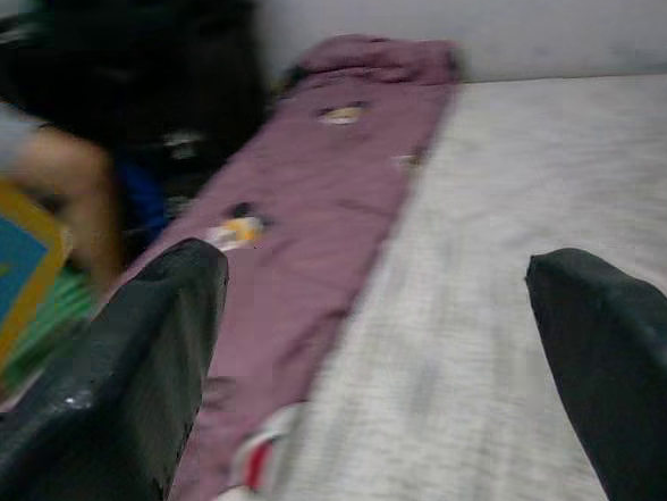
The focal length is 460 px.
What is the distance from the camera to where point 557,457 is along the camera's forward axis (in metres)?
0.419

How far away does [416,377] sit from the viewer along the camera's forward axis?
20.23 inches

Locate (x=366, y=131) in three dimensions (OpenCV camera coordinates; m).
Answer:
(0.072, -0.255, 0.983)

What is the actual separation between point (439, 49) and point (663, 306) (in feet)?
3.823

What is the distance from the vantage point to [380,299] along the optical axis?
0.621 metres

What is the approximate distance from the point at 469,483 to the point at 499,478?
28 mm

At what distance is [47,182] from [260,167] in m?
0.455

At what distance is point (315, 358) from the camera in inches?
21.50

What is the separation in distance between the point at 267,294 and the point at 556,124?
698 mm

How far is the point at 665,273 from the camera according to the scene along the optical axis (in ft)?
1.854

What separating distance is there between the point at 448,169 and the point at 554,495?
23.32 inches

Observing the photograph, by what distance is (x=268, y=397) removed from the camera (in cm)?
49.8

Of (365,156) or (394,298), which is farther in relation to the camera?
(365,156)

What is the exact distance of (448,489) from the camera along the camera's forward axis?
0.414 metres

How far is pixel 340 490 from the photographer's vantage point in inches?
17.00

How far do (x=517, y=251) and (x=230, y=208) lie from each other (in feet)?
1.651

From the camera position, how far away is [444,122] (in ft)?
3.346

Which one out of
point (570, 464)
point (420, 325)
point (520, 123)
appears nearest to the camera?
point (570, 464)

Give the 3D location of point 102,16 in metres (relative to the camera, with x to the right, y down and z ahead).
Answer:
(-0.477, -0.484, 0.959)

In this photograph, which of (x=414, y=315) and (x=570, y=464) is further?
(x=414, y=315)

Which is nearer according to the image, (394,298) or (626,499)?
(626,499)

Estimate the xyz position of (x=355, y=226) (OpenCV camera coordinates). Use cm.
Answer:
(3.5, -3.8, 73.5)

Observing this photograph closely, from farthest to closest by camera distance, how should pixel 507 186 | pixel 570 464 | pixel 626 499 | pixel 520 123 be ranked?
pixel 520 123, pixel 507 186, pixel 570 464, pixel 626 499
